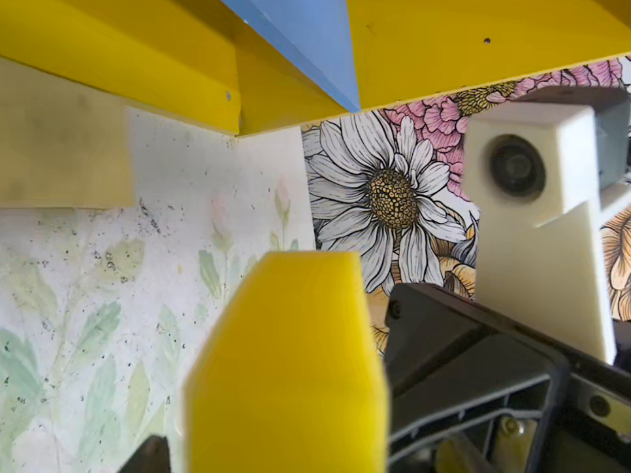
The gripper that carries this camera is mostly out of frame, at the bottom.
[request] How far in the gripper's pointing direction does the sponge at (19, 138) lie beyond the fingertips? Answer in cm. Answer in a sentence.
[reply] In the gripper's forward direction, the gap from the tips to the sponge at (19, 138) measures 15.4 centimetres.
[request] To point the jaws dead-on at the sponge at (19, 138), how much should they move horizontally and vertically in the end effector's frame? Answer in cm. Answer in a sentence.
[reply] Before approaching the sponge at (19, 138), the arm must first move 14.2 centimetres to the left and 1.9 centimetres up.
